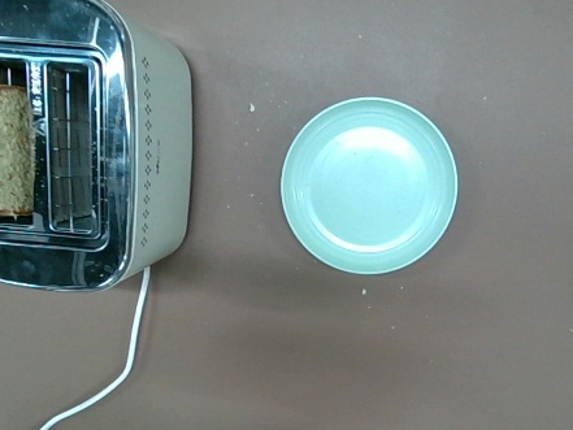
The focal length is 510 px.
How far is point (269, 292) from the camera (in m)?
0.626
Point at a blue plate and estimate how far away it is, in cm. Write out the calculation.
Pixel: (368, 177)
Opposite edges: (281, 185), (456, 185)
Size in pixels = 456 - 281 = 175 px
Real size ≈ 19.8 cm
Distance = focal length × real size / size in pixels = 510 × 19.8 / 175 = 57.7 cm
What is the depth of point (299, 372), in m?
0.646
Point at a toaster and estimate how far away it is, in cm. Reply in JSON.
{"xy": [108, 86], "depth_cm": 40.6}
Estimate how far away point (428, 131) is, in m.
0.558
